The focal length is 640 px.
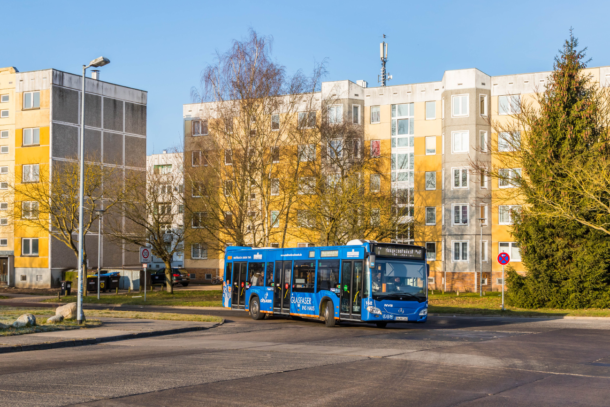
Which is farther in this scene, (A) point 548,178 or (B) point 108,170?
(B) point 108,170

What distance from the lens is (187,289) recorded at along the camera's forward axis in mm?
49125

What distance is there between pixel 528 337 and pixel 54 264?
144ft

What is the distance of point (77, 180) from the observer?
4525 cm

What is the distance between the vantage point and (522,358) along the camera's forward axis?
13.7 meters

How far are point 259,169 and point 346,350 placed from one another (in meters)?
20.5

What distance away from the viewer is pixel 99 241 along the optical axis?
48344 millimetres

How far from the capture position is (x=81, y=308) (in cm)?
2141

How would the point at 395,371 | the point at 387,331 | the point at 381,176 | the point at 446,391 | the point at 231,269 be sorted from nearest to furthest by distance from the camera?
the point at 446,391 < the point at 395,371 < the point at 387,331 < the point at 231,269 < the point at 381,176

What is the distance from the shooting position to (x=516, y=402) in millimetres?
8883

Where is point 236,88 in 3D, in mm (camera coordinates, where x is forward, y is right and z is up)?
(35125, -3755, 6255)

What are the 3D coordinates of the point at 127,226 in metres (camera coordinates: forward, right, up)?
(55.38, -15.26, -1.94)

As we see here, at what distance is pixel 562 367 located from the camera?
12.5 meters

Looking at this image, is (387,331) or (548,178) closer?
(387,331)

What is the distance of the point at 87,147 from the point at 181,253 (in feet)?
44.6

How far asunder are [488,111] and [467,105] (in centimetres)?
167

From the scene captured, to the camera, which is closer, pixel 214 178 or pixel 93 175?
pixel 214 178

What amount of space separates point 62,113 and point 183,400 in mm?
50052

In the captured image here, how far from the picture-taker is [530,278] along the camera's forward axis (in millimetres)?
31531

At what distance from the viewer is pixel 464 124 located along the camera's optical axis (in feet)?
156

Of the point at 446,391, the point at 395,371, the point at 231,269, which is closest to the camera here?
the point at 446,391

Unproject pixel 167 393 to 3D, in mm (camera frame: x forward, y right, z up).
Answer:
(9398, -2013, -2771)

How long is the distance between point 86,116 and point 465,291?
117ft
